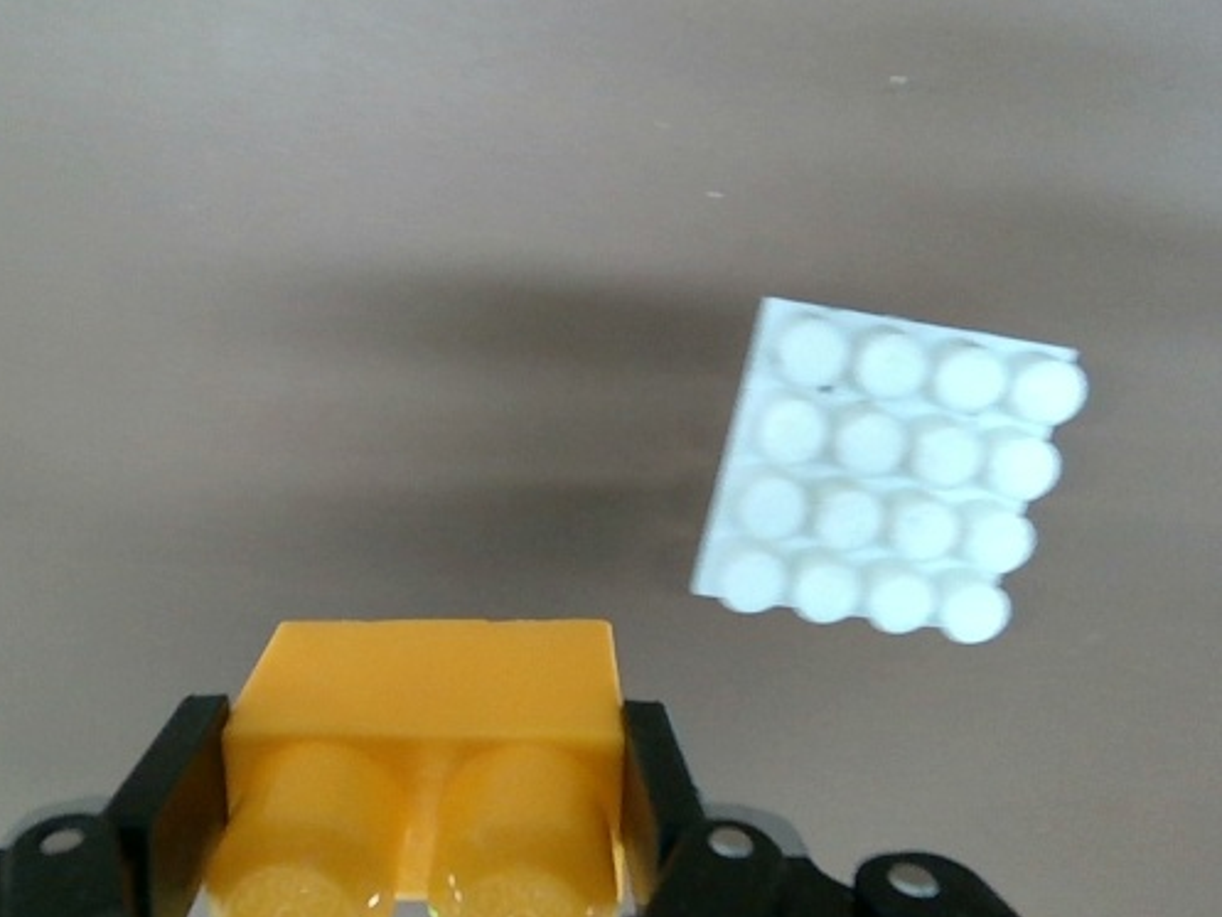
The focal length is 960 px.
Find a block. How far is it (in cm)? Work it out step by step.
Pixel: (888, 456)
Opposite edges: (726, 448), (1028, 502)
Size in the image = sqrt((1028 - 726)^2 + (502 - 448)^2) = 307 px
True size ≈ 12.3 cm
Depth = focal length * true size / size in the image = 960 * 12.3 / 307 = 38.5 cm
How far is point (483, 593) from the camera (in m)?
0.402
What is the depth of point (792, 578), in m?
0.386
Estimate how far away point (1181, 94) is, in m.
0.352
